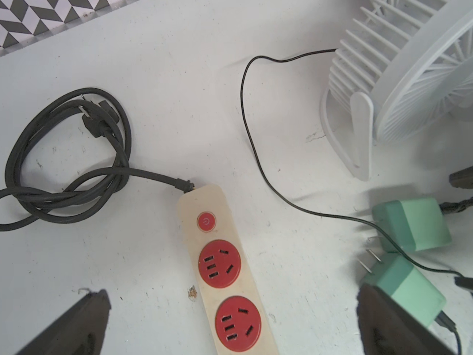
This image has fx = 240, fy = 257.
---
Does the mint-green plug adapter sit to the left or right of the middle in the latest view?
right

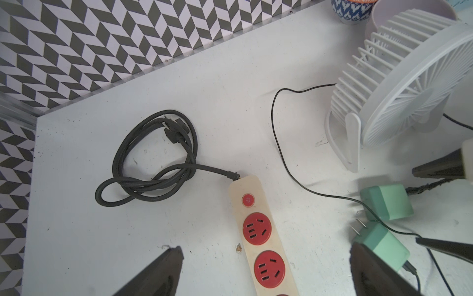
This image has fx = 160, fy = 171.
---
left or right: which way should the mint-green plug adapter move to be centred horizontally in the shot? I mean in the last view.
left

